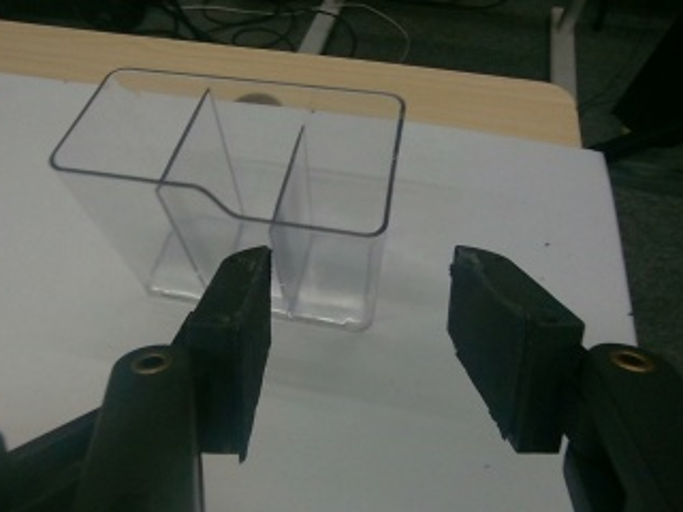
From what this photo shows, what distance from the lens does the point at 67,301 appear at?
0.248 meters

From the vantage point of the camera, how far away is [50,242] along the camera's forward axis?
270mm

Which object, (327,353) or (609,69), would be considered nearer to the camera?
(327,353)

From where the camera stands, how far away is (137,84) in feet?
0.656

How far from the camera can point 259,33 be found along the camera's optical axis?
4.837 feet

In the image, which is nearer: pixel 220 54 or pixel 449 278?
pixel 449 278

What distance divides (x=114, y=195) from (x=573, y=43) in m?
1.490

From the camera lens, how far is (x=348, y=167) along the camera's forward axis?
22.3cm

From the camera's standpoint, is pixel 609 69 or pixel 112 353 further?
pixel 609 69

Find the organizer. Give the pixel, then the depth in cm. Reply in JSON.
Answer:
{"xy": [233, 193], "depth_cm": 25.0}

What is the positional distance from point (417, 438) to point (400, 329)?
0.054m

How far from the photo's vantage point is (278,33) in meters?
1.474

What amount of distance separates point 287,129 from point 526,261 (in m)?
0.153

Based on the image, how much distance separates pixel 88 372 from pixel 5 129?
0.706 ft

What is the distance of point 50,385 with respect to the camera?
0.731ft

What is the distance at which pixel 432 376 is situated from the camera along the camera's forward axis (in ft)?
0.752

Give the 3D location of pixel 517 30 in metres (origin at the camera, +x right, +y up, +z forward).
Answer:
(0.544, 0.698, 1.457)

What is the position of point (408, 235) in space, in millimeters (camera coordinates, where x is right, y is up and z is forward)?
(39, 12, 274)
